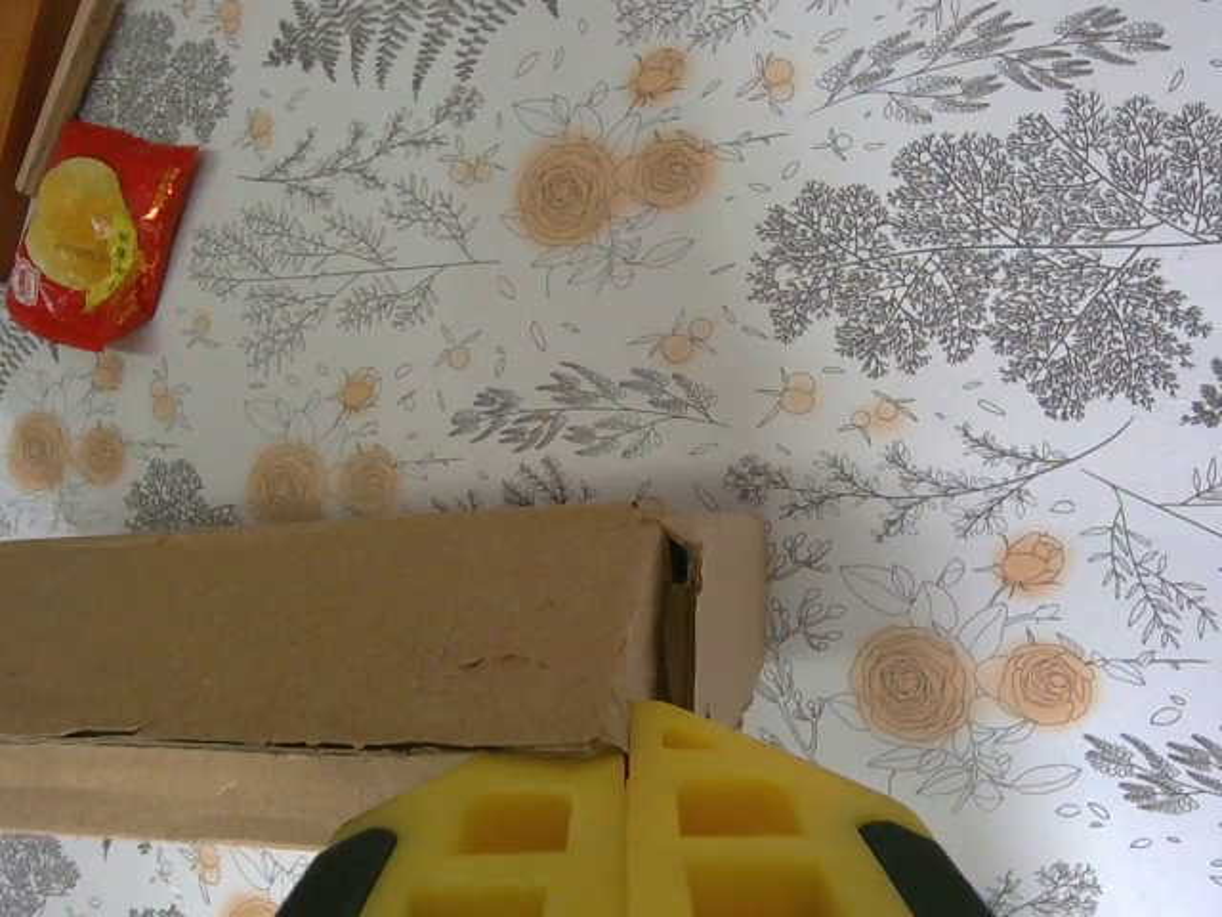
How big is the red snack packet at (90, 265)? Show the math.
Real size ≈ 10.2 cm
Opposite edges: (69, 343), (127, 134)
Size in pixels = √((127 - 69)² + (343 - 134)²) = 217 px
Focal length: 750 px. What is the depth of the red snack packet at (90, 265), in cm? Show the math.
Depth = focal length × real size / size in pixels = 750 × 10.2 / 217 = 35.3 cm
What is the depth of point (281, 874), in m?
0.31
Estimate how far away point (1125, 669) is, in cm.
23.4
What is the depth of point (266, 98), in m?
0.33
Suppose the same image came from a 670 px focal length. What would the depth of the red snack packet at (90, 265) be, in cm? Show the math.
Depth = focal length × real size / size in pixels = 670 × 10.2 / 217 = 31.5 cm
